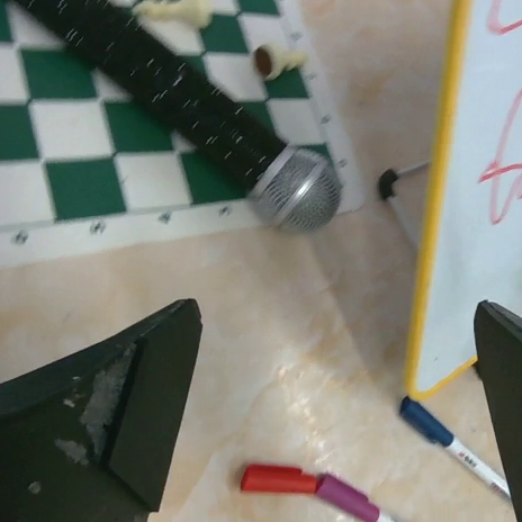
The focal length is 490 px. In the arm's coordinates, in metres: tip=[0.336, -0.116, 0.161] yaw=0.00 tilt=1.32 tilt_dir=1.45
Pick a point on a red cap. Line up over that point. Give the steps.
Red cap: at (284, 479)
Where the gripper would land: (219, 383)
Offset right in the picture ≈ 0.038 m
Offset up in the picture ≈ -0.049 m
Picture right, in the arm's axes = (cos(yaw), sin(yaw)) = (cos(0.00), sin(0.00)) = (1.000, 0.000)
Picture up, in the arm's axes = (-sin(yaw), cos(yaw)) = (0.000, 1.000)
Move = offset right × picture right + offset up × picture up = 0.038 × (1.000, 0.000) + (-0.049) × (0.000, 1.000) = (0.038, -0.049) m
Goal = tip + move = (0.336, -0.116) + (0.038, -0.049) = (0.374, -0.165) m
Length of the move = √(0.038² + (-0.049)²) = 0.062 m
Lined up before moving (within 0.02 m)? 0.062 ≥ 0.02, so no
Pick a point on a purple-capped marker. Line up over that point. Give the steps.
Purple-capped marker: at (336, 491)
Where the gripper would land: (219, 383)
Offset right in the picture ≈ 0.070 m
Offset up in the picture ≈ -0.055 m
Picture right, in the arm's axes = (cos(yaw), sin(yaw)) = (cos(0.00), sin(0.00)) = (1.000, 0.000)
Picture up, in the arm's axes = (-sin(yaw), cos(yaw)) = (0.000, 1.000)
Move = offset right × picture right + offset up × picture up = 0.070 × (1.000, 0.000) + (-0.055) × (0.000, 1.000) = (0.070, -0.055) m
Goal = tip + move = (0.336, -0.116) + (0.070, -0.055) = (0.406, -0.171) m
Length of the move = √(0.070² + (-0.055)²) = 0.089 m
Lined up before moving (within 0.02 m)? 0.089 ≥ 0.02, so no
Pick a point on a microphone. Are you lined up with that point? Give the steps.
Microphone: at (287, 176)
Where the gripper would land: (219, 383)
Offset right in the picture ≈ 0.017 m
Offset up in the picture ≈ 0.112 m
Picture right, in the arm's axes = (cos(yaw), sin(yaw)) = (cos(0.00), sin(0.00)) = (1.000, 0.000)
Picture up, in the arm's axes = (-sin(yaw), cos(yaw)) = (0.000, 1.000)
Move = offset right × picture right + offset up × picture up = 0.017 × (1.000, 0.000) + 0.112 × (0.000, 1.000) = (0.017, 0.112) m
Goal = tip + move = (0.336, -0.116) + (0.017, 0.112) = (0.353, -0.004) m
Length of the move = √(0.017² + 0.112²) = 0.113 m
Lined up (within 0.02 m)? 0.113 ≥ 0.02, so no
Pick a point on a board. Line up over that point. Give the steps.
Board: at (15, 170)
Where the gripper would land: (219, 383)
Offset right in the picture ≈ -0.122 m
Offset up in the picture ≈ 0.100 m
Picture right, in the arm's axes = (cos(yaw), sin(yaw)) = (cos(0.00), sin(0.00)) = (1.000, 0.000)
Picture up, in the arm's axes = (-sin(yaw), cos(yaw)) = (0.000, 1.000)
Move = offset right × picture right + offset up × picture up = -0.122 × (1.000, 0.000) + 0.100 × (0.000, 1.000) = (-0.122, 0.100) m
Goal = tip + move = (0.336, -0.116) + (-0.122, 0.100) = (0.214, -0.016) m
Length of the move = √((-0.122)² + 0.100²) = 0.158 m
Lined up before moving (within 0.02 m)? 0.158 ≥ 0.02, so no
